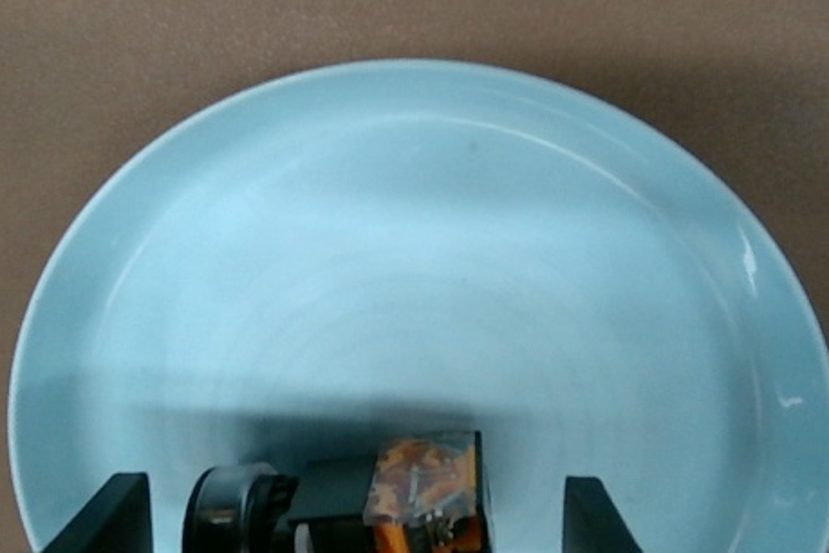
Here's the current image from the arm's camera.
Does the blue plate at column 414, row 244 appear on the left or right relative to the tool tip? I'd say right.
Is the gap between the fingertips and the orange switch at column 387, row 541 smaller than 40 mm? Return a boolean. true
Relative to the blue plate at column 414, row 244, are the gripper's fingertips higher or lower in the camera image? In the camera image, the gripper's fingertips appear lower than the blue plate at column 414, row 244.
